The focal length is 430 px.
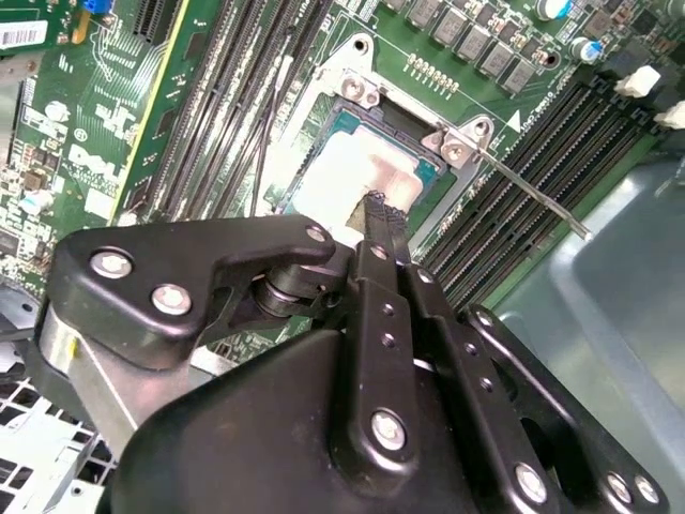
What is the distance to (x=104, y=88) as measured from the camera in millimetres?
164

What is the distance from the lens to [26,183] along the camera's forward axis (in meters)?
0.183

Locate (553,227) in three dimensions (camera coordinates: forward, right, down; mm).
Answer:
(180, 91, -12)

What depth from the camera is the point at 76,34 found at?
0.144m

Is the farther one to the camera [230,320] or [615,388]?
[615,388]

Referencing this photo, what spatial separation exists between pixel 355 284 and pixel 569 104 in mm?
115

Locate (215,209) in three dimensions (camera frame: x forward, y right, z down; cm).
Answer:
(18.7, -5.5, -2.0)

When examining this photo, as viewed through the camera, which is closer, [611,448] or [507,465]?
[507,465]

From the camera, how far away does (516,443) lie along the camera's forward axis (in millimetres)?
72

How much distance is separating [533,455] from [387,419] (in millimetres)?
28

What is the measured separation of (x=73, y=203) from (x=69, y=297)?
15.2 centimetres

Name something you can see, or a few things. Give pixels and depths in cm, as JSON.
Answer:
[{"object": "cpu", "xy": [343, 177], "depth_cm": 17.0}]

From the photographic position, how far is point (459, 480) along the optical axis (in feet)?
0.225

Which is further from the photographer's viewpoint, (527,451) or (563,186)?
(563,186)

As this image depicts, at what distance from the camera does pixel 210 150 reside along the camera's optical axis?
0.172 metres

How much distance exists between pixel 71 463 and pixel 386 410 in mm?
242

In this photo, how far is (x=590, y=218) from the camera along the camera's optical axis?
0.596 ft

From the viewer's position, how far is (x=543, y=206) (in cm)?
17.6
